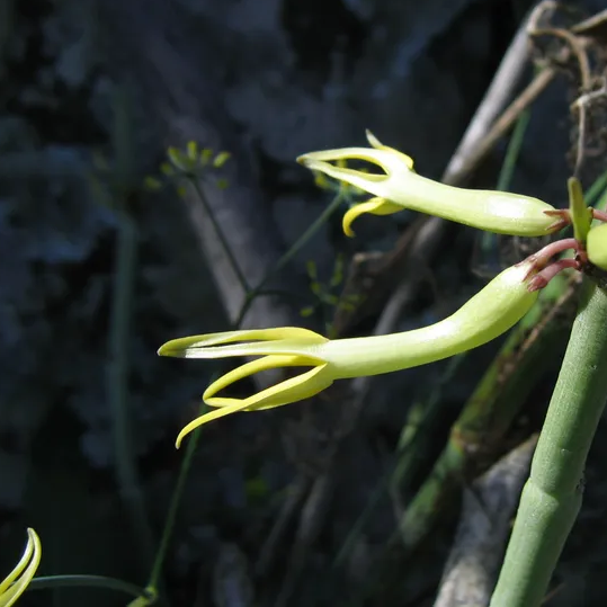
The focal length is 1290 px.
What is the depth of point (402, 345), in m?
0.11
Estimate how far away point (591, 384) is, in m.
0.11
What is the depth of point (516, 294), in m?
0.11
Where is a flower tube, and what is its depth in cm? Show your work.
Location: (357, 351)
Opposite edges: (158, 351), (570, 264)
Apparent size = √((570 − 158)² + (351 − 264)²) = 421 px
Actual size ≈ 3.6 cm
Distance = focal length × actual size ÷ apparent size = 1290 × 3.6 ÷ 421 = 11.0 cm
